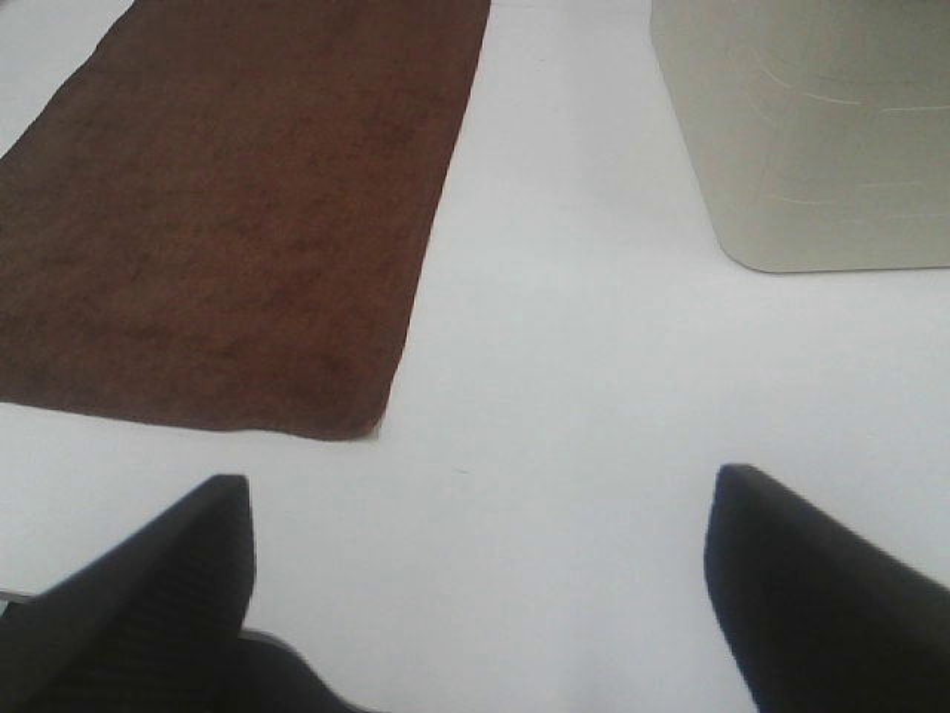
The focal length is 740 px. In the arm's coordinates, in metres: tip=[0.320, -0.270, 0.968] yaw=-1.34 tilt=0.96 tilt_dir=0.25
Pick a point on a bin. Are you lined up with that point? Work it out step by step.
Bin: pixel (800, 132)
Where the gripper would land if lowered vertically: below the image
Error right in the image ~ 0.165 m
Error up in the image ~ 0.250 m
Image right, in the arm's axes = (cos(yaw), sin(yaw)) = (cos(-1.34), sin(-1.34)) = (0.229, -0.973)
Image up, in the arm's axes = (-sin(yaw), cos(yaw)) = (0.973, 0.229)
Move = error right * image right + error up * image up = 0.165 * (0.229, -0.973) + 0.250 * (0.973, 0.229) = (0.281, -0.103) m
New position = tip + move = (0.320, -0.270) + (0.281, -0.103) = (0.601, -0.373) m
Distance to move = sqrt(0.281**2 + (-0.103)**2) = 0.299 m
Lined up (within 0.02 m)? 0.299 >= 0.02, so no
